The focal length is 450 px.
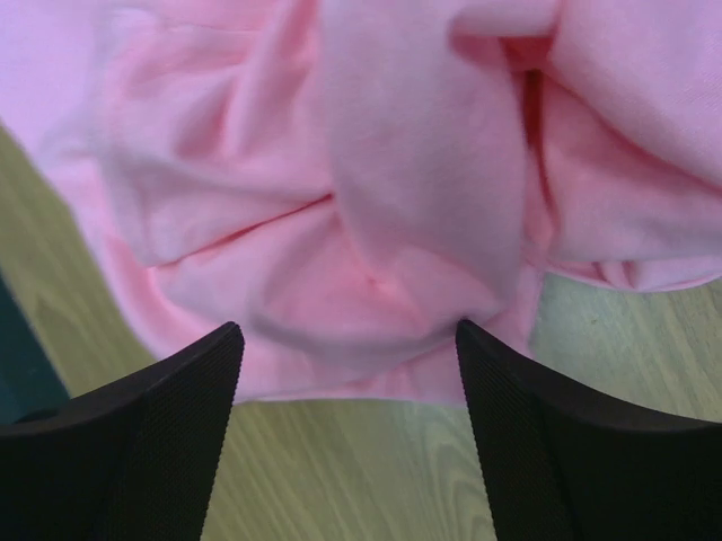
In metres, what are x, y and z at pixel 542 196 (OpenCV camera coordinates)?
(0.049, -0.021, 0.121)

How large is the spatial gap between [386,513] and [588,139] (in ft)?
0.631

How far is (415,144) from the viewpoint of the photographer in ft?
0.360

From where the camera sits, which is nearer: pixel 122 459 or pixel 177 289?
pixel 122 459

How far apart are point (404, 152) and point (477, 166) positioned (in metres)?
0.019

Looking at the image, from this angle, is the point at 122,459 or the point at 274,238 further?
the point at 274,238

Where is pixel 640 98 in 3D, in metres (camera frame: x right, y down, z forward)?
(0.052, -0.033, 0.082)

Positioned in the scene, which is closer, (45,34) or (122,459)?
(122,459)

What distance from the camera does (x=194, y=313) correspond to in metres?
0.190

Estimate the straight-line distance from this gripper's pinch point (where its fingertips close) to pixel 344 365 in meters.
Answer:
0.029

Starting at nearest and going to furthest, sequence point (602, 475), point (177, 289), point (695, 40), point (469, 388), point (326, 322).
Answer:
point (602, 475) < point (695, 40) < point (469, 388) < point (326, 322) < point (177, 289)

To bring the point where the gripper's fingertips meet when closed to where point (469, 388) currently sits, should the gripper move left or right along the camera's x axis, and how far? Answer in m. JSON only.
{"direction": "right", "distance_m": 0.037}

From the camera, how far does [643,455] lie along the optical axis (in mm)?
50

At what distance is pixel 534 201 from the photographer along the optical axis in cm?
12.2

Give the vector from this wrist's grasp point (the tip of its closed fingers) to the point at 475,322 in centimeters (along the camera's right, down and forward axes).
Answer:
(4.3, -0.3, 0.2)

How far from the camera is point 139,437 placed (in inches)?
3.29

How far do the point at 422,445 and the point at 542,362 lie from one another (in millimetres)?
66

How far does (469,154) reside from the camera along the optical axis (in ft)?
0.357

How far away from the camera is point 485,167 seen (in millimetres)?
111

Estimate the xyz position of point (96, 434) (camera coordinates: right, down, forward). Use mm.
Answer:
(-43, 26, 71)

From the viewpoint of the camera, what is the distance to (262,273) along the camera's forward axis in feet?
0.521

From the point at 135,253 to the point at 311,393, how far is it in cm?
9.3

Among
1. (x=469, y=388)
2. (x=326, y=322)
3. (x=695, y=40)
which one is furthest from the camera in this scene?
(x=326, y=322)

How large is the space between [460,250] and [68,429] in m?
0.103

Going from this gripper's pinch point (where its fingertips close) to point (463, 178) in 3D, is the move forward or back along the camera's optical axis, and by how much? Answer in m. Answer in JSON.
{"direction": "back", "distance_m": 0.036}

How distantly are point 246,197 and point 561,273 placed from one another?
11.4 centimetres

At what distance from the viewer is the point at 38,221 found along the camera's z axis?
0.727ft
